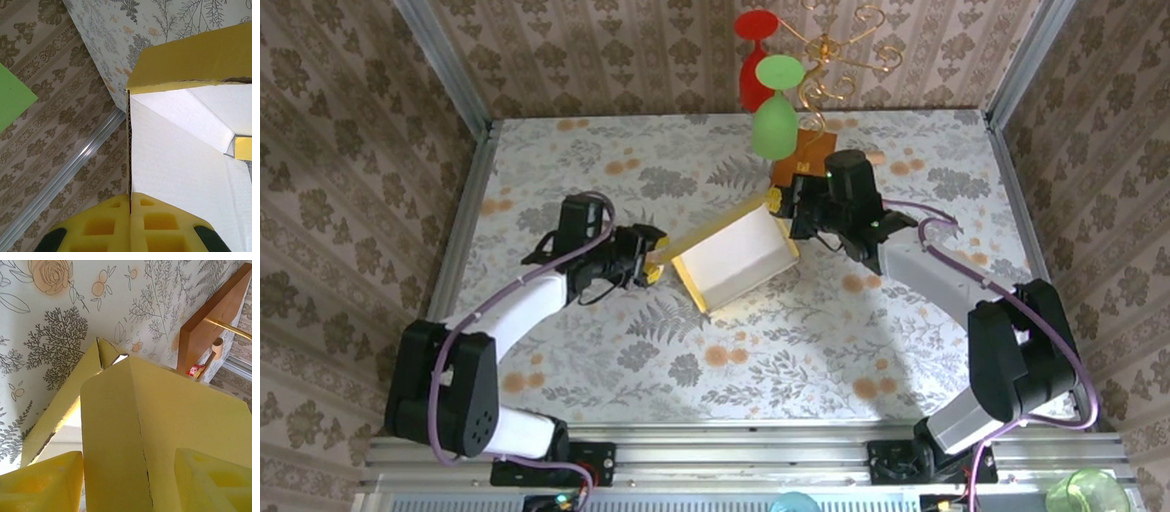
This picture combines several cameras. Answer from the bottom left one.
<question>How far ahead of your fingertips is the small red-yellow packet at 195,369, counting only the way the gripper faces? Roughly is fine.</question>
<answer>The small red-yellow packet at 195,369 is 350 mm ahead.</answer>
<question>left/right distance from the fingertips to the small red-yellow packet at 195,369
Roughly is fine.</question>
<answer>I'd say 149 mm right.</answer>
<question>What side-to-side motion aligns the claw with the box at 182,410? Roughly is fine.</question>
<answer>Around 35 mm right.</answer>
